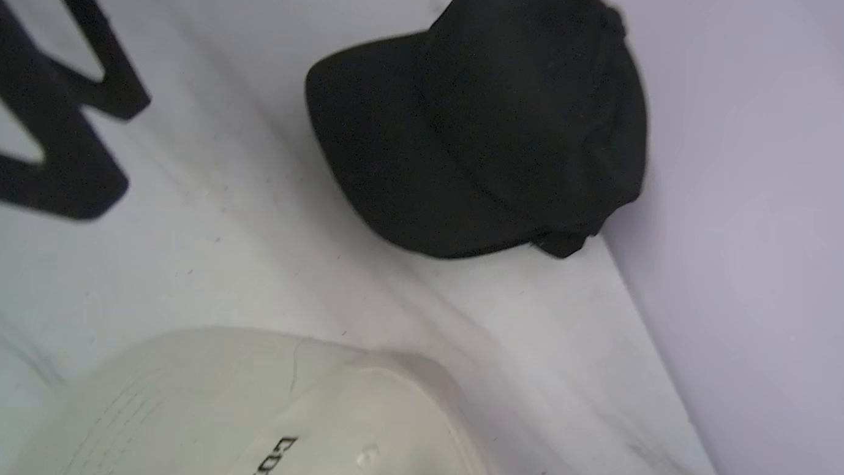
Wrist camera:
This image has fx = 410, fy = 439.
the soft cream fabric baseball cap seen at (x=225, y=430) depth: 21.7 cm
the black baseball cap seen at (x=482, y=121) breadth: 20.7 cm
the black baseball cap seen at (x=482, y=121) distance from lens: 27.0 cm
